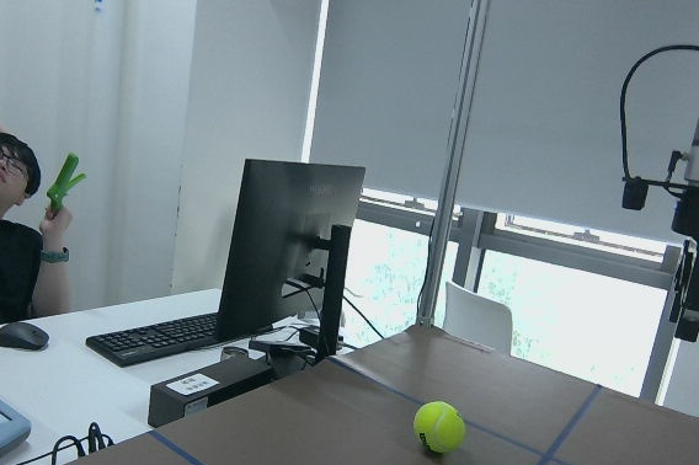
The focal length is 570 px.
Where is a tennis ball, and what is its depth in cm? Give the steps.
Pixel: (441, 428)
Edges: (422, 443), (455, 410)
Size in the image = sqrt((455 - 422)**2 + (443 - 410)**2) = 47 px
True size ~ 6.3 cm
Depth = focal length * true size / size in the image = 570 * 6.3 / 47 = 76.4 cm
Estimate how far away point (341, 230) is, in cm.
113.4
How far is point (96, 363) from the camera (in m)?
1.14
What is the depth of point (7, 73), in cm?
227.9
